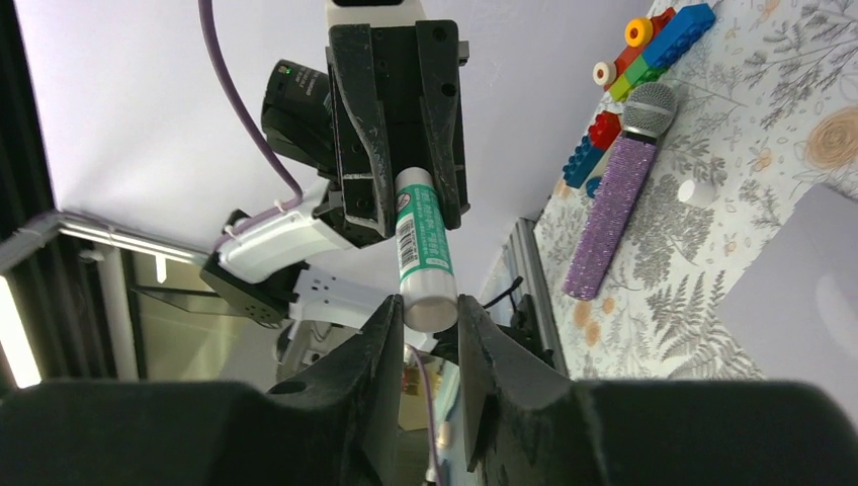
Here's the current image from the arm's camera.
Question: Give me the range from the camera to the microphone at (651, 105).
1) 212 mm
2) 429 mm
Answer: 2)

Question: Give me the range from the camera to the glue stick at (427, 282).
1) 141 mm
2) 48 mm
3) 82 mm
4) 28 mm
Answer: 1)

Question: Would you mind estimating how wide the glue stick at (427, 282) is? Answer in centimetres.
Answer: 1.7 cm.

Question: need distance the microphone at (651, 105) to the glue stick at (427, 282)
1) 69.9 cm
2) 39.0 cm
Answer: 2)

